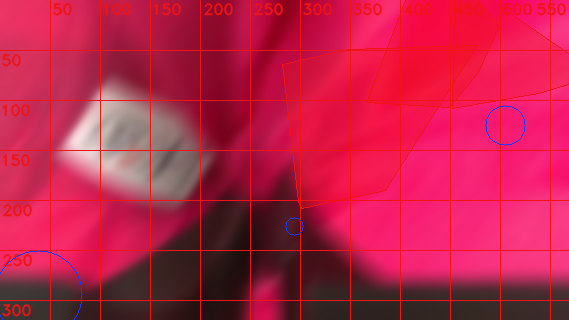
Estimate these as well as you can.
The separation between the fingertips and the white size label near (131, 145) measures 3.5cm.
